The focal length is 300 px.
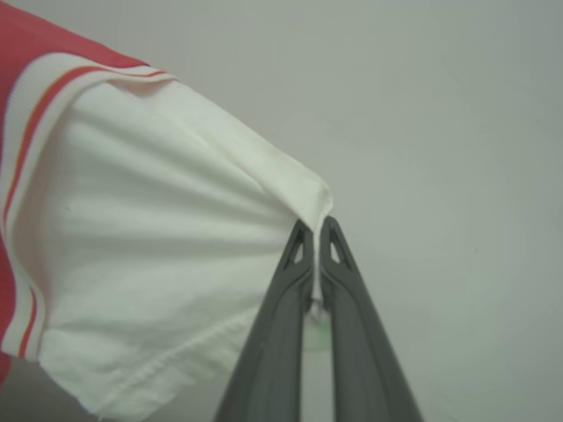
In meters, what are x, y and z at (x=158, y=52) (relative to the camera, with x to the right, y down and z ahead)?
(-0.115, -0.150, 0.283)

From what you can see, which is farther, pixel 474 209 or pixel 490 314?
pixel 490 314

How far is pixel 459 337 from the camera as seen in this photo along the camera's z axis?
37.0cm

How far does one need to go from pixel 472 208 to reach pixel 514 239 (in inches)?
3.21

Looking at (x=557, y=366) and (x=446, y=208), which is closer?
(x=446, y=208)

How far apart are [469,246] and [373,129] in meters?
0.189

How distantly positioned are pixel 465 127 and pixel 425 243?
14.4 cm

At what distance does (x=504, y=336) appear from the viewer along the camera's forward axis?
36.1cm

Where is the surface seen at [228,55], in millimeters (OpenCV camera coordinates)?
(-50, -148, 281)

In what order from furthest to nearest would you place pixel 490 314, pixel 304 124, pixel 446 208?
1. pixel 490 314
2. pixel 446 208
3. pixel 304 124

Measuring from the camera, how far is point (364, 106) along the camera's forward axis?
1.020 ft

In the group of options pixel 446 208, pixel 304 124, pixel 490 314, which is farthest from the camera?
pixel 490 314

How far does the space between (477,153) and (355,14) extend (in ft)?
0.701

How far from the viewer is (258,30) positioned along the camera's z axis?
31.2 centimetres

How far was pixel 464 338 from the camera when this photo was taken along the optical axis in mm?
370

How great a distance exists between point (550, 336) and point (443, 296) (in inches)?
6.74

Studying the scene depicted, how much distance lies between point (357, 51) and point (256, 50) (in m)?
0.112

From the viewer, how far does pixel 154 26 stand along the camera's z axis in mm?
277

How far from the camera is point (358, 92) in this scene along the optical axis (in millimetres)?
312

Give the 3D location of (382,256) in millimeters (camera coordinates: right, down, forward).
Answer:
(115, 52, 325)

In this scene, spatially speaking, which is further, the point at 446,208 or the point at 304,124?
the point at 446,208

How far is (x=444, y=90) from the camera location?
0.315 meters

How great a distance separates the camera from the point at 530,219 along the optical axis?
1.070 feet
